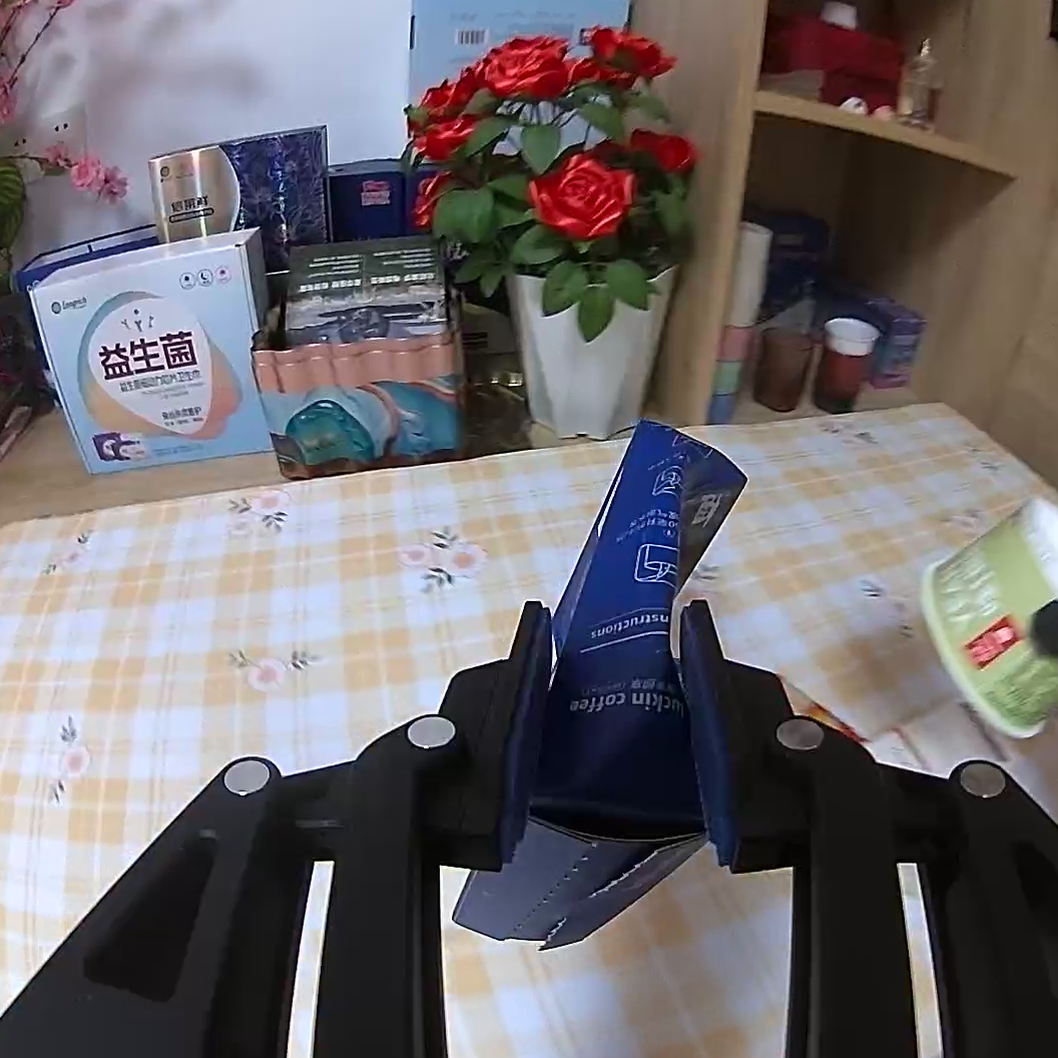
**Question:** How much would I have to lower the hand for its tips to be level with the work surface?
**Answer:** Roughly 23.5 centimeters.

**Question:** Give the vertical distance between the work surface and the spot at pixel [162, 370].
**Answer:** Roughly 8.7 centimeters.

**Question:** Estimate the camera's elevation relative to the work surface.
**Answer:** Roughly 33.6 centimeters.

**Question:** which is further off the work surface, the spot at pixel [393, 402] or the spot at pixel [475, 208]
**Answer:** The spot at pixel [475, 208].

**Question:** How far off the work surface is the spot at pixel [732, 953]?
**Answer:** Roughly 0.0 centimeters.

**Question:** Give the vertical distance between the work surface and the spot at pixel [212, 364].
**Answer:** Roughly 8.5 centimeters.

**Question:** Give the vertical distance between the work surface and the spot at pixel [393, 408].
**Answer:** Roughly 5.2 centimeters.

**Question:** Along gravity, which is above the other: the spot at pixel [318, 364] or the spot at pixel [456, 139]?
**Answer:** The spot at pixel [456, 139].

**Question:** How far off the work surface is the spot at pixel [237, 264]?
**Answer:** Roughly 18.6 centimeters.

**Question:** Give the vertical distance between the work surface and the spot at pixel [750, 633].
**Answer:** Roughly 0.0 centimeters.

